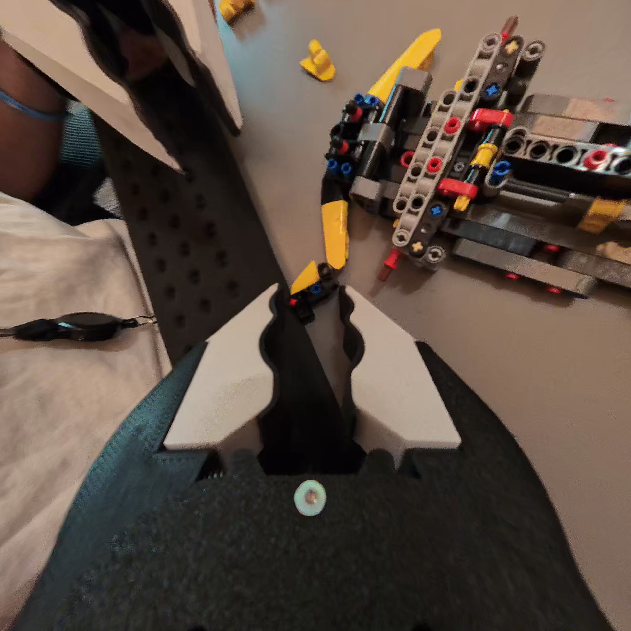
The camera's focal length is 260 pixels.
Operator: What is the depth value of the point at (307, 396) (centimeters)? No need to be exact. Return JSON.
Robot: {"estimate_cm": 14}
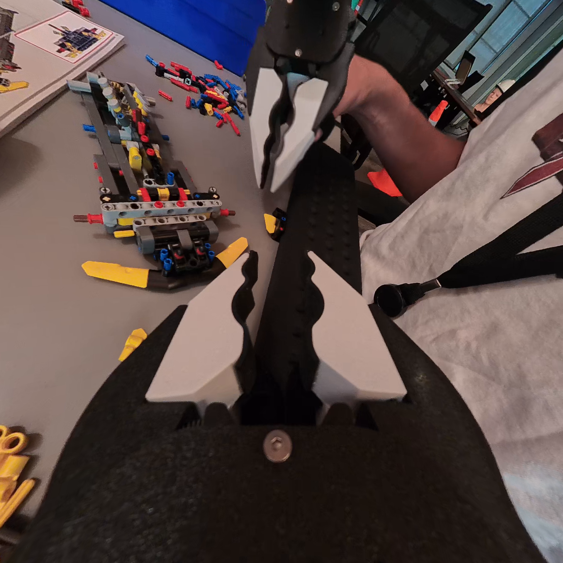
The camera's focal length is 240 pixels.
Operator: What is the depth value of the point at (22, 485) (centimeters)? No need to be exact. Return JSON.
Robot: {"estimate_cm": 10}
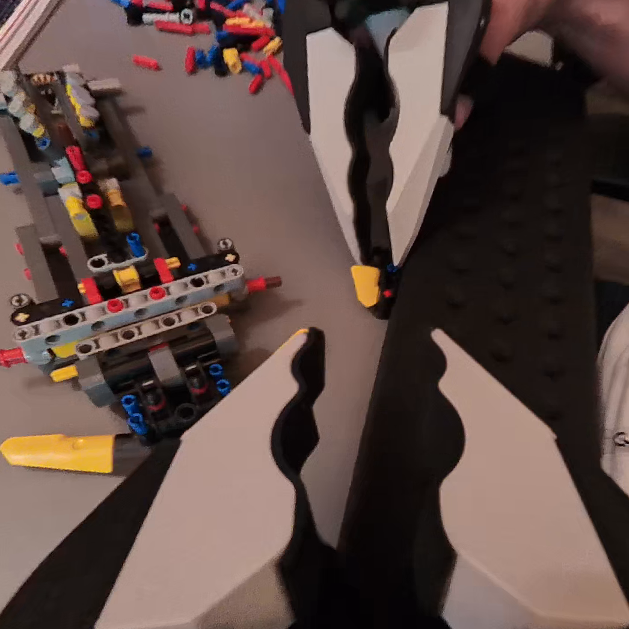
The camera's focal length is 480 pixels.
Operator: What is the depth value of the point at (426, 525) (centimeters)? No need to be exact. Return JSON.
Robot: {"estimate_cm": 16}
